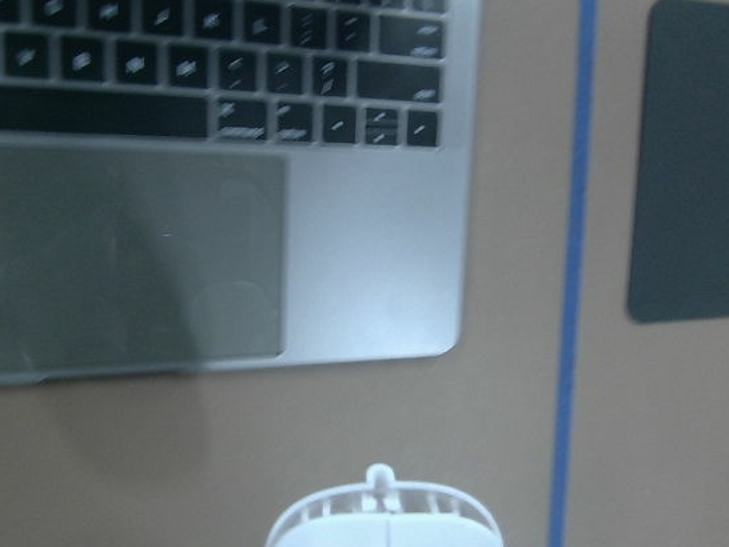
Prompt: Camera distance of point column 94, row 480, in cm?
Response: 25.8 cm

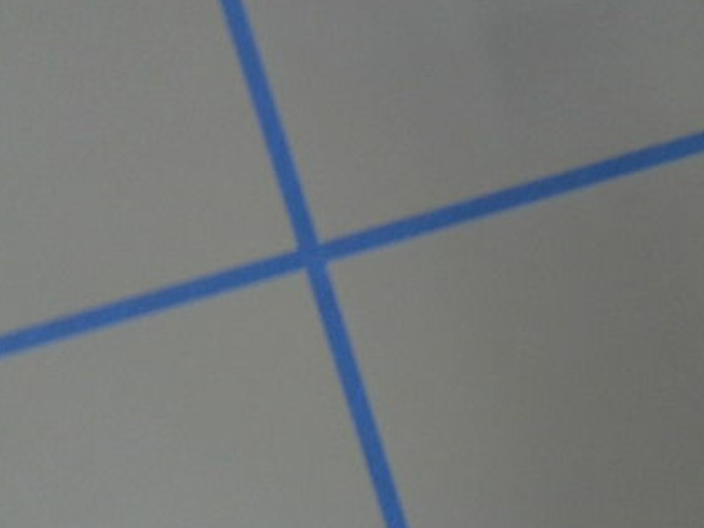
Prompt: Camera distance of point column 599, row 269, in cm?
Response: 37.3 cm

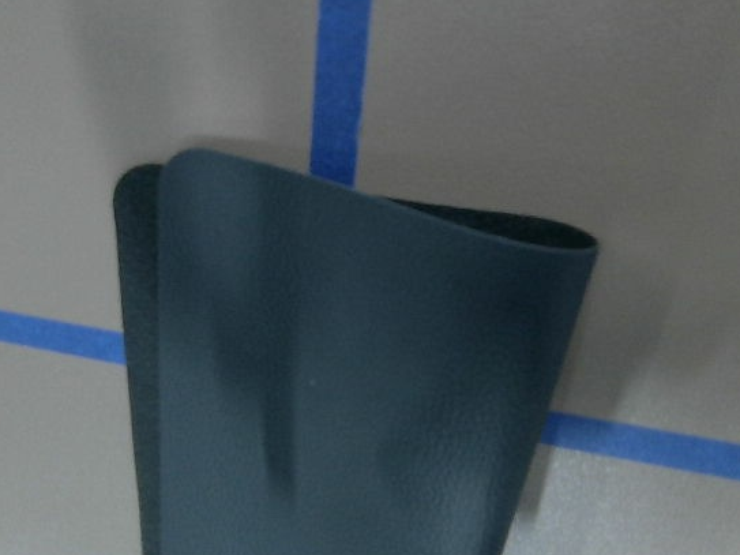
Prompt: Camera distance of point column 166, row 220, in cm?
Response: 14.0 cm

